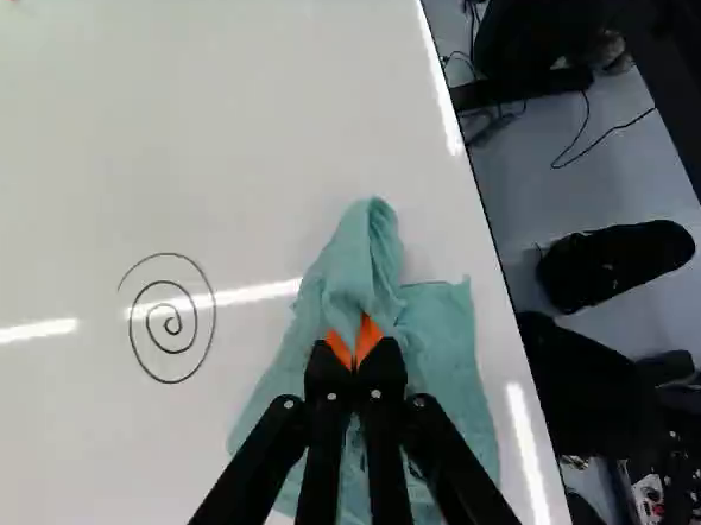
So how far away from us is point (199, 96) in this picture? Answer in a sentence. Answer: The distance between the camera and point (199, 96) comes out to 26.5 cm.
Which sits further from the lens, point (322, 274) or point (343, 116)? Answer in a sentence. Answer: In this photo, of point (343, 116) and point (322, 274), the more distant one is point (343, 116).
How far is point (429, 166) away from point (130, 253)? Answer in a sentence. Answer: The distance separating point (429, 166) and point (130, 253) is roughly 26.1 cm.
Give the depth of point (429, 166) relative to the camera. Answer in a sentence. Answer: The image puts point (429, 166) at a depth of 25.0 cm.
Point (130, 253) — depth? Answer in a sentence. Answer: Point (130, 253) has a depth from the camera of 23.6 cm.
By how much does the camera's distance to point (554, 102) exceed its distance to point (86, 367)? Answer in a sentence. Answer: With point (86, 367) set to zero depth, point (554, 102) sits at 92.0 cm.
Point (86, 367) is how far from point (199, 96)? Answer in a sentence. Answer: The segment joining point (199, 96) and point (86, 367) has a length of 24.7 cm.
